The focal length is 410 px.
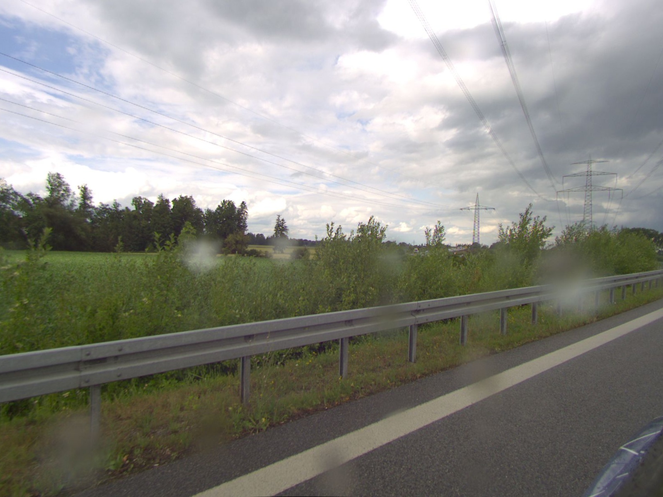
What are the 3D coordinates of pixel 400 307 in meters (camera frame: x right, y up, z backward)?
(1.45, -1.22, -8.89)

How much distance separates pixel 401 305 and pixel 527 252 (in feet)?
33.2

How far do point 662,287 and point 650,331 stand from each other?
1013cm

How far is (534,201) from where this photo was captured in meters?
19.2

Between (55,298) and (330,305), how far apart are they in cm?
421

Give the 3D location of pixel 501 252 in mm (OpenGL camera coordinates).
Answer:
(7081, -139, -17777)

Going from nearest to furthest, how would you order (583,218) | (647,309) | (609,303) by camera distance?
(647,309), (609,303), (583,218)

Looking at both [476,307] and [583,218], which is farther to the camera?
[583,218]

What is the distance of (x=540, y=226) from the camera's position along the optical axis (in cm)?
1906

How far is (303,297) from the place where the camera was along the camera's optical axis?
22.9 ft

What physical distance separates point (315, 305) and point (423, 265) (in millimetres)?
3370

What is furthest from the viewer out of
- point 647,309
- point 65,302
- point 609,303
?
point 609,303

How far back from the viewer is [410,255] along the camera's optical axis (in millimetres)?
10069

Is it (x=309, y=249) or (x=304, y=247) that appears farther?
(x=304, y=247)

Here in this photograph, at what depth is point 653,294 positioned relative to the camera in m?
13.3

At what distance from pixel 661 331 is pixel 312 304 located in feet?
20.2

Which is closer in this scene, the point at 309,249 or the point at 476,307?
the point at 476,307

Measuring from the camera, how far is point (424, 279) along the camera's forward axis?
9687mm

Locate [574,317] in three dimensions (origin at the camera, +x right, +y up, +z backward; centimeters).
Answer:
(478, -131, -851)

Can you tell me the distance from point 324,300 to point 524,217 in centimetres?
1492

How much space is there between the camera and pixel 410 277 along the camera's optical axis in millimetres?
9476

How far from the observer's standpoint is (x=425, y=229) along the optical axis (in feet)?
47.8

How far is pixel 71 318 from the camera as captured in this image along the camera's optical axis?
5622 mm
